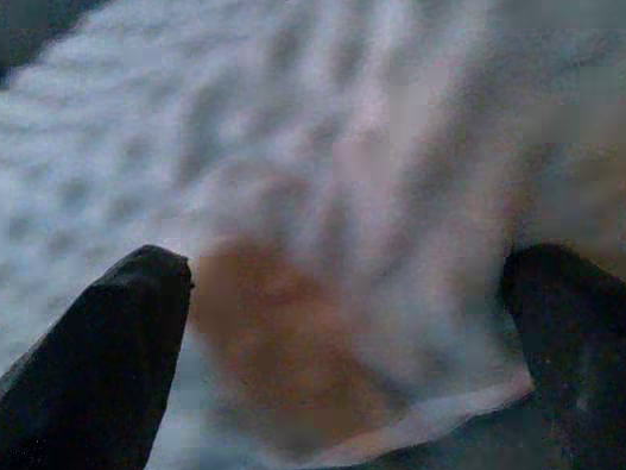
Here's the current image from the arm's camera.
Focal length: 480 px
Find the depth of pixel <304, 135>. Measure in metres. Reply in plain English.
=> 0.109 meters, roughly.
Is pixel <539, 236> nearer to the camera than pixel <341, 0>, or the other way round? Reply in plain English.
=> It looks like pixel <539, 236> is nearer.
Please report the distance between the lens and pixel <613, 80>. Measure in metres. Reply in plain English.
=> It's roughly 0.089 meters from the lens.
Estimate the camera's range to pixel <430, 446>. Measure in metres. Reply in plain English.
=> Roughly 0.114 meters from the viewpoint.
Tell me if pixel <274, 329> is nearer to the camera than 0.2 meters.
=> yes
